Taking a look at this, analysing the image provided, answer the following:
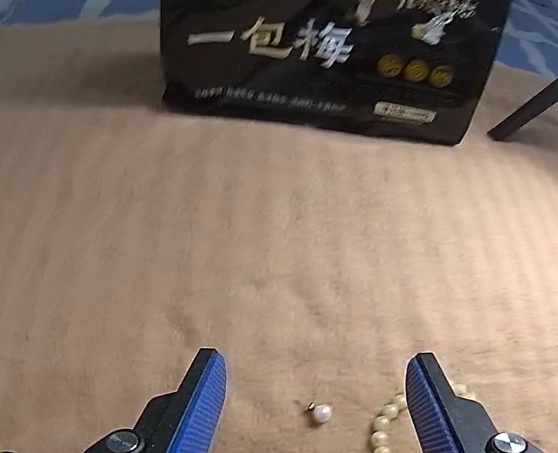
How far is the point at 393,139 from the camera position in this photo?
313mm

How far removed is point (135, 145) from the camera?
0.907 ft

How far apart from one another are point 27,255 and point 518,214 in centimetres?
33.6

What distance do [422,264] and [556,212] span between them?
0.151 m

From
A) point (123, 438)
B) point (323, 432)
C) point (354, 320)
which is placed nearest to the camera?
point (123, 438)

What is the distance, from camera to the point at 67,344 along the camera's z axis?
0.632ft

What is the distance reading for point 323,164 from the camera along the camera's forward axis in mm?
287

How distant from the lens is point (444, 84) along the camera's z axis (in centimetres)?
28.1

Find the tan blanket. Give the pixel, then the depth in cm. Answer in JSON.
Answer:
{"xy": [34, 244], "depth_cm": 22.3}

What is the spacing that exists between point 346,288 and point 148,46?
0.275 meters

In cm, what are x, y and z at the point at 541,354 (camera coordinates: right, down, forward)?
(16.1, 7.8, 21.7)

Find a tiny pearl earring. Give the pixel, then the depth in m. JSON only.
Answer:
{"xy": [320, 414], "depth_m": 0.188}

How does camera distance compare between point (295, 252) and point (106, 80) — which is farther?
point (106, 80)

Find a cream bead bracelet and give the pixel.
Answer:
(395,448)

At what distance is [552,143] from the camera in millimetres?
352

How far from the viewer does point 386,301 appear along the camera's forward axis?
230mm

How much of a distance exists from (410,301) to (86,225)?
19.5 centimetres

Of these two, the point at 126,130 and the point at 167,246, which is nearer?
the point at 167,246

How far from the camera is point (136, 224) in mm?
240

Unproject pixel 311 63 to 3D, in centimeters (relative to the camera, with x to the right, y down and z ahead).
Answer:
(2.1, -11.3, 28.0)
